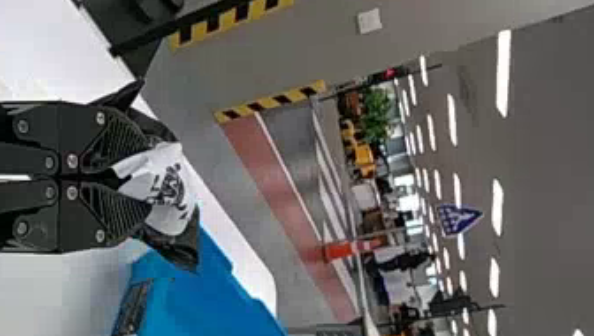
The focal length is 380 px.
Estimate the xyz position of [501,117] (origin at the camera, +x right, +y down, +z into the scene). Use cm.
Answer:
(248.7, -61.5, 488.6)

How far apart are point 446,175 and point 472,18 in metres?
4.777

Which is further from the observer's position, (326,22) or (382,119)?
(382,119)

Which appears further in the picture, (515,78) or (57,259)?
(515,78)

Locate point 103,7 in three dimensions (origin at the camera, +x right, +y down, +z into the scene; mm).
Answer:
(-918, -760, 1753)

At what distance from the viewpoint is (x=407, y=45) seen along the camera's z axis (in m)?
2.364

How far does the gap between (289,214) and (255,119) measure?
1.000 m

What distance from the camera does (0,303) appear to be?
0.260 metres

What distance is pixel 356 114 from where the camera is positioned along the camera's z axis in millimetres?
7024

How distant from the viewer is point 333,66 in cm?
243.6

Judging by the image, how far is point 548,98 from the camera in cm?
384.9

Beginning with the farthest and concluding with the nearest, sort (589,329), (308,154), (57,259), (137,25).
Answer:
(308,154) → (589,329) → (137,25) → (57,259)

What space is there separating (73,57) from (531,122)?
470.3 cm

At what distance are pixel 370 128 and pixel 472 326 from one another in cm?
371.3

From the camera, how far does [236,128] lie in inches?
118.56

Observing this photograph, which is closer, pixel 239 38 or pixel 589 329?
pixel 239 38

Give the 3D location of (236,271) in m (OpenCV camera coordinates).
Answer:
(-0.105, 0.177, 0.645)

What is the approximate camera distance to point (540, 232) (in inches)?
174.36

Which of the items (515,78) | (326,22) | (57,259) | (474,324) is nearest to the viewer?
(57,259)

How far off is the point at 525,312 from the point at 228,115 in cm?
476.3

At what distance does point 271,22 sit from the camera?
7.352 feet

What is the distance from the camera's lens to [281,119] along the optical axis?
14.570 feet

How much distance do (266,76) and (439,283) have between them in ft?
19.519
